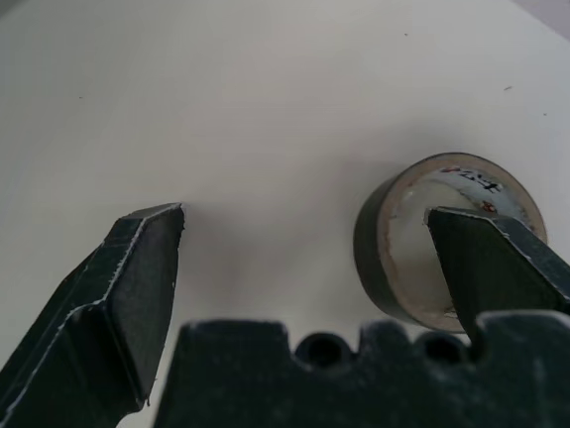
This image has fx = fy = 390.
(1) How much distance separates the camera from point (252, 291)?
a) 0.432 m
b) 0.051 m
c) 0.212 m
d) 0.104 m
Solution: d
(2) distance from point (178, 184) to point (519, 286)?
a) 0.082 m
b) 0.048 m
Solution: a
(3) Please tell me the depth of point (513, 181) as seen from the camera.
a) 0.105 m
b) 0.051 m
c) 0.151 m
d) 0.073 m
Solution: a
(4) Compute the depth of point (473, 199) in camera coordinates.
a) 0.062 m
b) 0.115 m
Solution: b
(5) Give the depth of point (519, 286) relative to the camera.
a) 0.218 m
b) 0.070 m
c) 0.124 m
Solution: b
